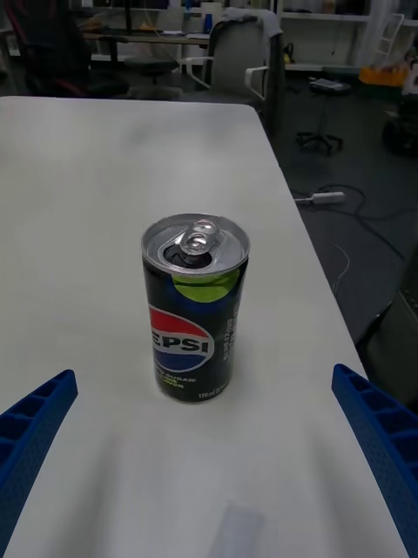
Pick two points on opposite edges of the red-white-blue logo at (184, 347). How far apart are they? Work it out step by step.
Real span ~ 3.3 cm
Edge pixels: (152, 335), (210, 357)
Span in the image = sqrt((210 - 152)**2 + (357 - 335)**2) = 62 px
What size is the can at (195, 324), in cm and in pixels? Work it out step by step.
Real span ~ 11.2 cm
Edge pixels: (195, 214), (195, 401)
Span in the image = 401 - 214 = 187 px
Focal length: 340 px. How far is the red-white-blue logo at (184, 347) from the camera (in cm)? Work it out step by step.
Depth = focal length * real span / span in the image = 340 * 3.3 / 62 = 18.1 cm
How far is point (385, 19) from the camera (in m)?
4.26
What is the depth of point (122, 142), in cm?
57.1
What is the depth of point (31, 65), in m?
2.06
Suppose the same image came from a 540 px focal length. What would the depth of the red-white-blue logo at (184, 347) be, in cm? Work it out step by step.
Depth = focal length * real span / span in the image = 540 * 3.3 / 62 = 28.7 cm
